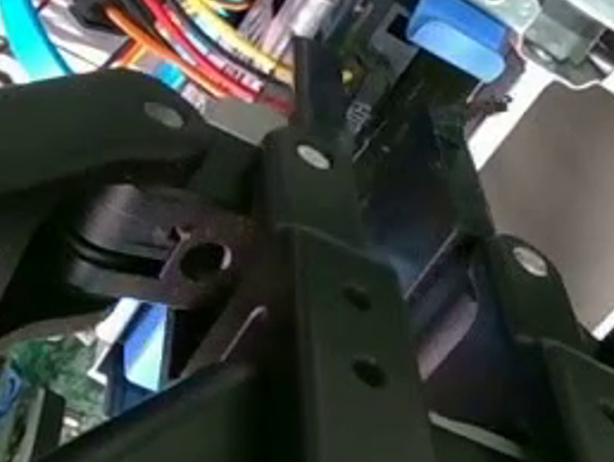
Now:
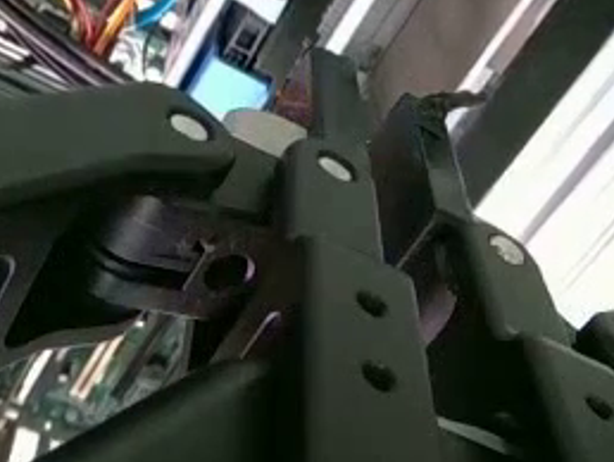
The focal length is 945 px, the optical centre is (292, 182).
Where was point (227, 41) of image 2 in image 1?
hidden
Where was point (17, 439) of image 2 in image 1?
out of view
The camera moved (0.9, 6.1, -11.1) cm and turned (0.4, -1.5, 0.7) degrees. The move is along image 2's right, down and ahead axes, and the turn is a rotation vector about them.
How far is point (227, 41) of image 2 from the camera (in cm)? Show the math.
Match in image 1: hidden, so can't triangulate
Depth ~ 29.8 cm
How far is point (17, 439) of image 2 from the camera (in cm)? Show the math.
Match in image 1: out of view, so can't triangulate
Depth ~ 52.9 cm
